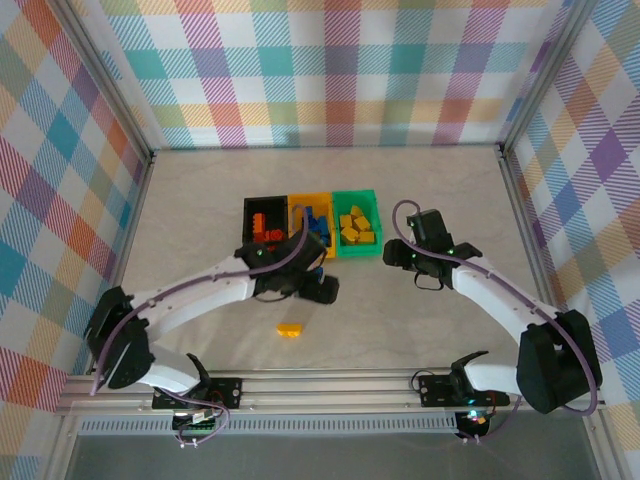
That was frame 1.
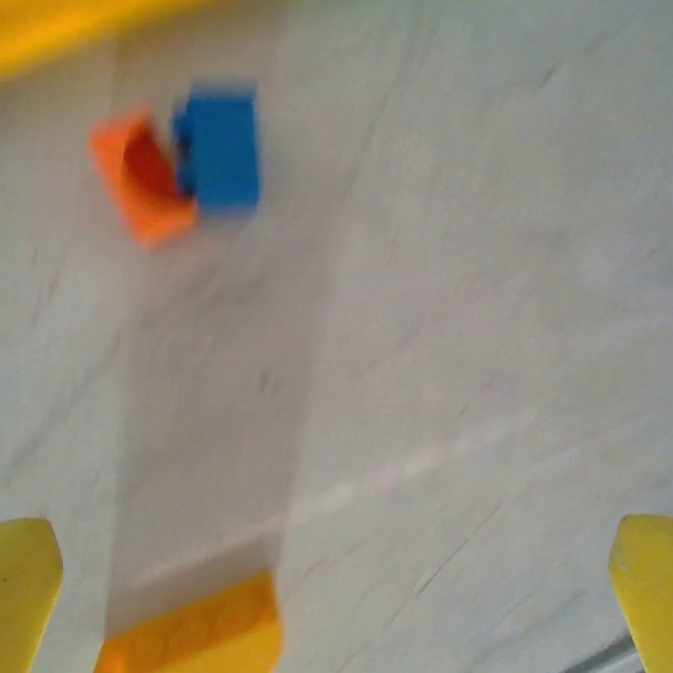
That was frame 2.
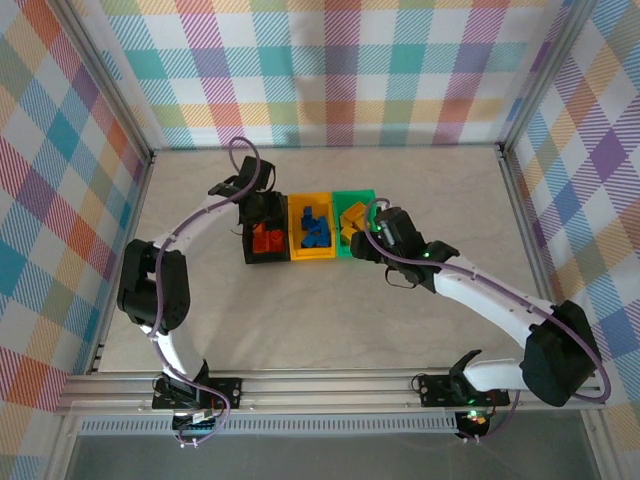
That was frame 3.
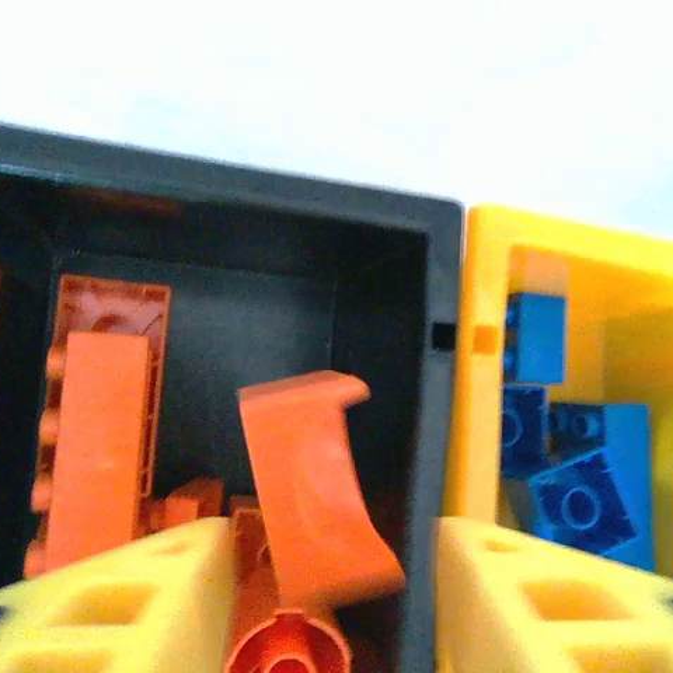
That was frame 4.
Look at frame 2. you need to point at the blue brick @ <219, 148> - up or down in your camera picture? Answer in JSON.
{"result": "up"}
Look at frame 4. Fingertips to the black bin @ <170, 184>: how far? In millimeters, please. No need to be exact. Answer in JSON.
{"result_mm": 82}
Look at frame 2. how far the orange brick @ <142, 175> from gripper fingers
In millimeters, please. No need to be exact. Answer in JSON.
{"result_mm": 118}
